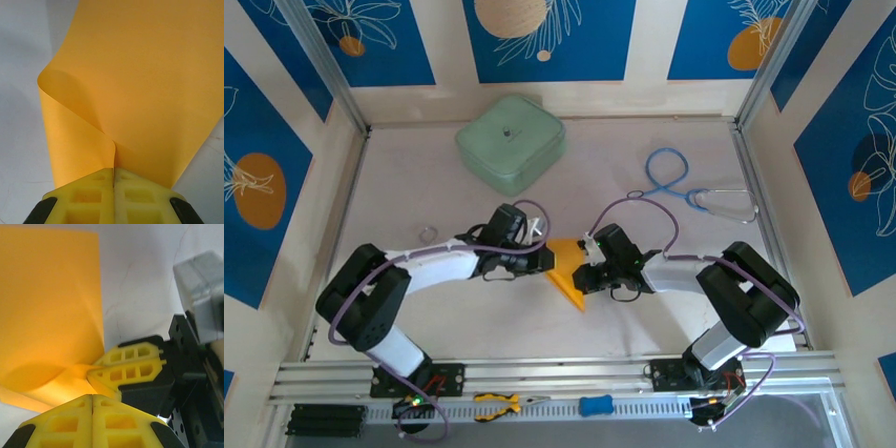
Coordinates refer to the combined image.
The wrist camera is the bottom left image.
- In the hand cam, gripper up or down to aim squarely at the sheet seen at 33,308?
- up
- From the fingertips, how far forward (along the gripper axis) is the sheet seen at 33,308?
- 5.2 cm
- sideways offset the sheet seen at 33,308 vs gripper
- 4.0 cm left
